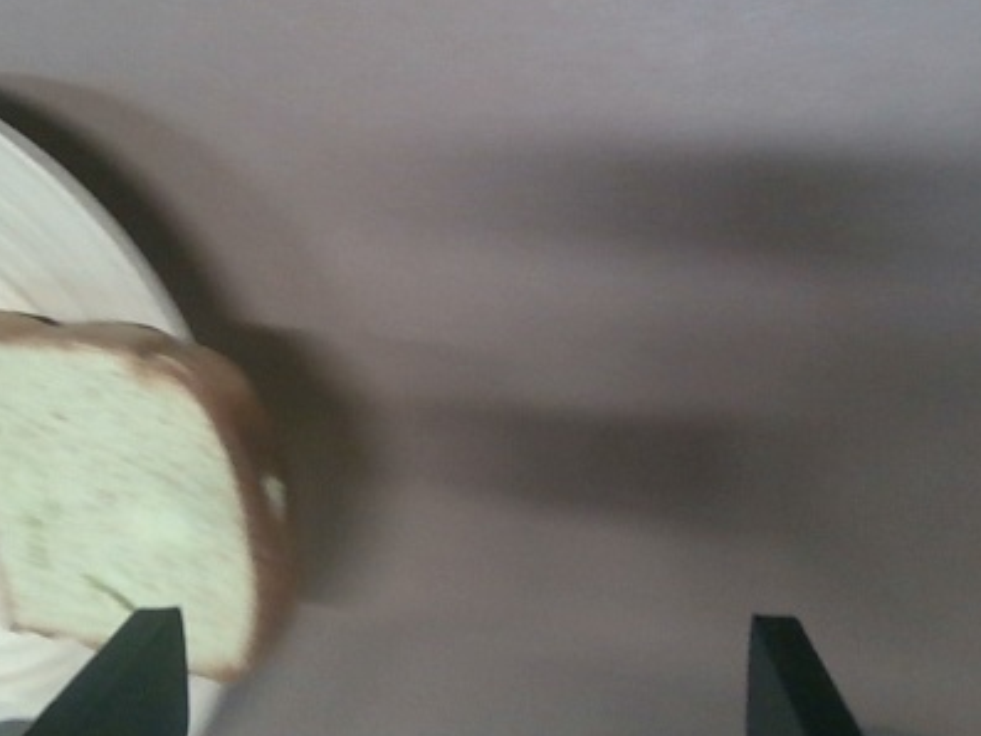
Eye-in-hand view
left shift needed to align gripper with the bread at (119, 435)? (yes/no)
yes
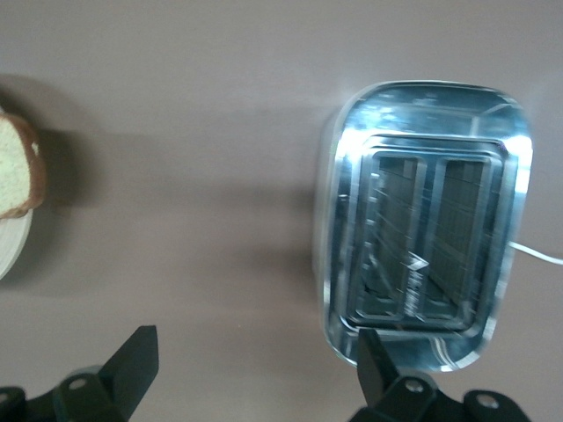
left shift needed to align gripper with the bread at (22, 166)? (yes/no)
yes
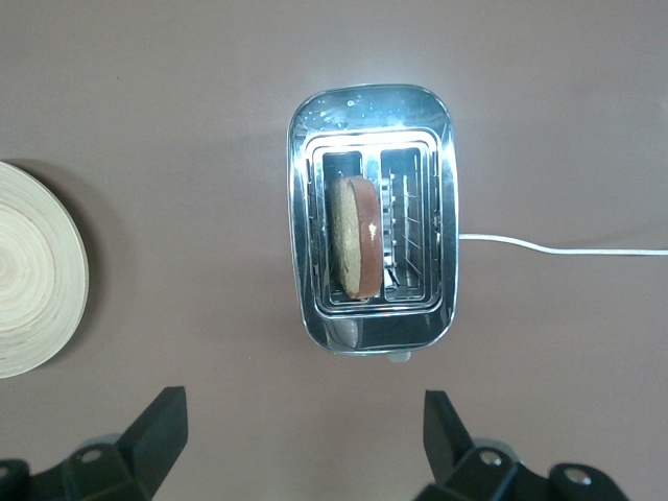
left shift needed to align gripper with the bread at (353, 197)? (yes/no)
no
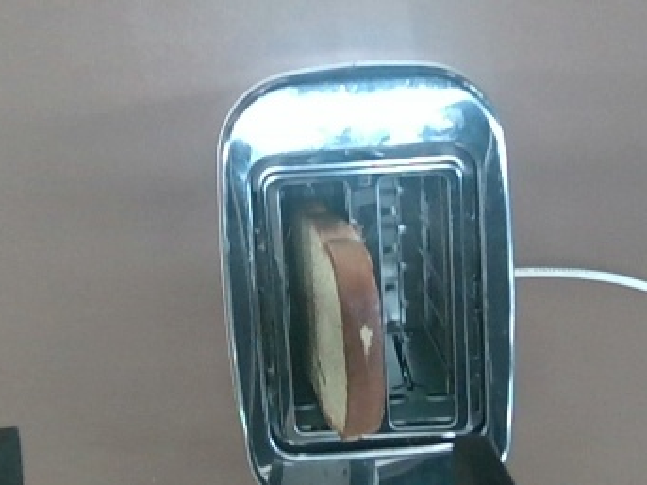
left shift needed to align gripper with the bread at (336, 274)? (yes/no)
no
